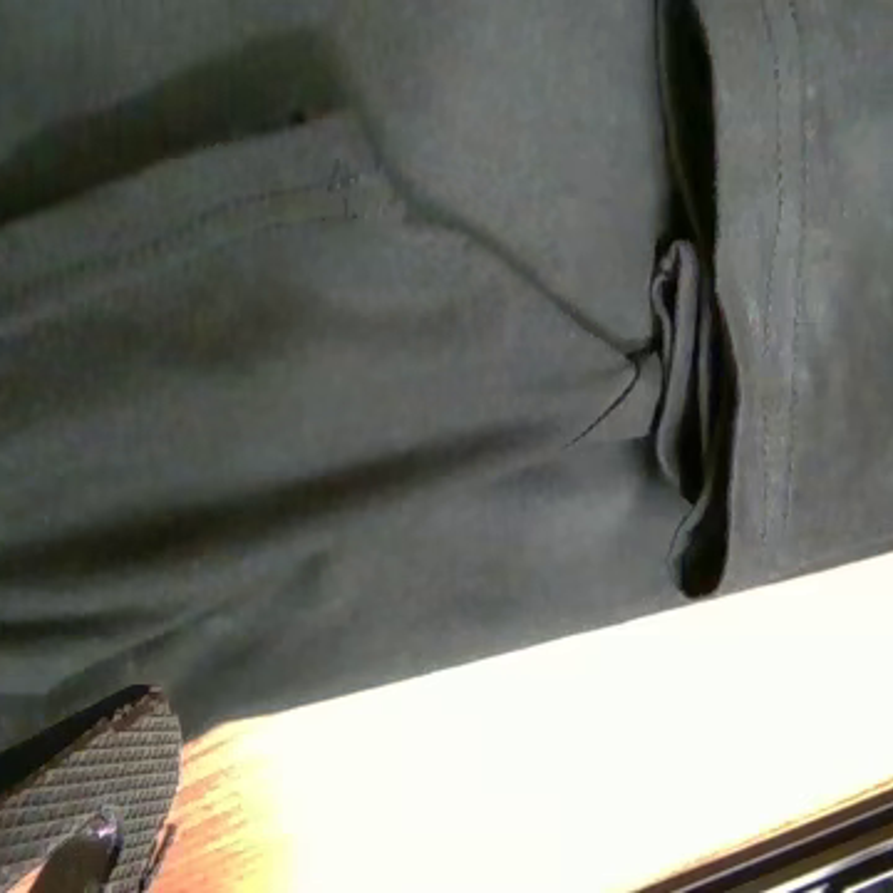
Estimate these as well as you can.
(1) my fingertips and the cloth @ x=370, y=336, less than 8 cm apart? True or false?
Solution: false
